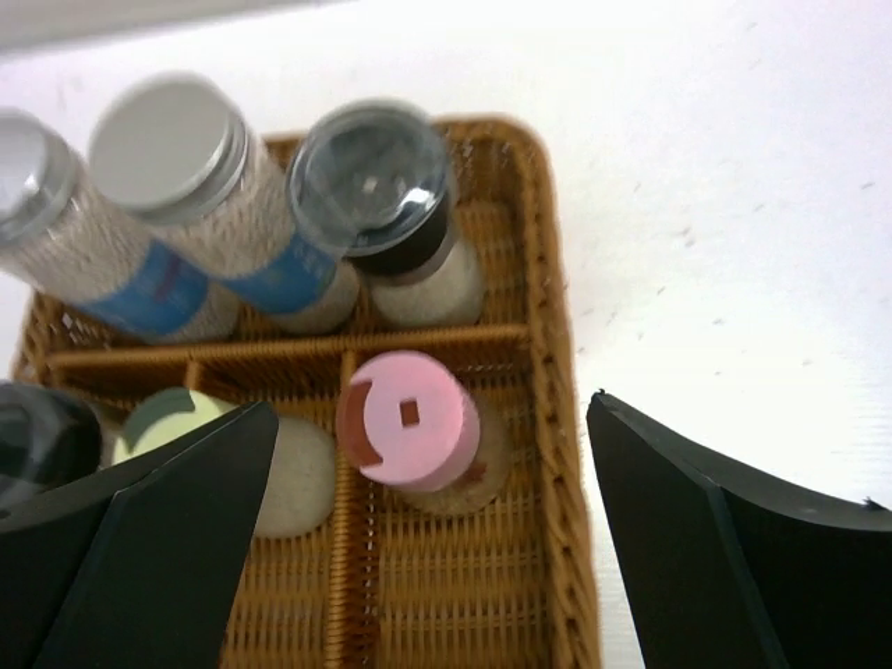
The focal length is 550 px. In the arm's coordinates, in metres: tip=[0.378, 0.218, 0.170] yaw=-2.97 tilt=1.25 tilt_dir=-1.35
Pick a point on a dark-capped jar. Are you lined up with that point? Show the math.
Dark-capped jar: at (375, 174)
Going straight down, the gripper lands at: (458, 444)
Offset right in the image: about -0.023 m
Offset up in the image: about 0.091 m
Image right, in the arm's axes = (cos(yaw), sin(yaw)) = (cos(-2.97), sin(-2.97)) = (-0.985, -0.171)
Image up, in the arm's axes = (-sin(yaw), cos(yaw)) = (0.171, -0.985)
Move = offset right * image right + offset up * image up = -0.023 * (-0.985, -0.171) + 0.091 * (0.171, -0.985) = (0.038, -0.086) m
New position = tip + move = (0.378, 0.218) + (0.038, -0.086) = (0.416, 0.132) m
Distance to move = sqrt(0.038^2 + (-0.086)^2) = 0.094 m
Lined up (within 0.02 m)? 0.094 >= 0.02, so no
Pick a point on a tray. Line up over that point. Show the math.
Tray: at (558, 349)
Going straight down, the gripper lands at: (458, 444)
Offset right in the image: about 0.040 m
Offset up in the image: about 0.048 m
Image right, in the arm's axes = (cos(yaw), sin(yaw)) = (cos(-2.97), sin(-2.97)) = (-0.985, -0.171)
Image up, in the arm's axes = (-sin(yaw), cos(yaw)) = (0.171, -0.985)
Move = offset right * image right + offset up * image up = 0.040 * (-0.985, -0.171) + 0.048 * (0.171, -0.985) = (-0.031, -0.054) m
New position = tip + move = (0.378, 0.218) + (-0.031, -0.054) = (0.347, 0.164) m
Distance to move = sqrt((-0.031)^2 + (-0.054)^2) = 0.062 m
Lined up to begin with (within 0.02 m)? 0.062 >= 0.02, so no
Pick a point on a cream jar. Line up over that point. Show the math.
Cream jar: at (167, 420)
Going straight down, the gripper lands at: (458, 444)
Offset right in the image: about -0.110 m
Offset up in the image: about 0.012 m
Image right, in the arm's axes = (cos(yaw), sin(yaw)) = (cos(-2.97), sin(-2.97)) = (-0.985, -0.171)
Image up, in the arm's axes = (-sin(yaw), cos(yaw)) = (0.171, -0.985)
Move = offset right * image right + offset up * image up = -0.110 * (-0.985, -0.171) + 0.012 * (0.171, -0.985) = (0.110, 0.007) m
New position = tip + move = (0.378, 0.218) + (0.110, 0.007) = (0.488, 0.225) m
Distance to move = sqrt(0.110^2 + 0.007^2) = 0.110 m
Lined up to begin with (within 0.02 m)? 0.110 >= 0.02, so no
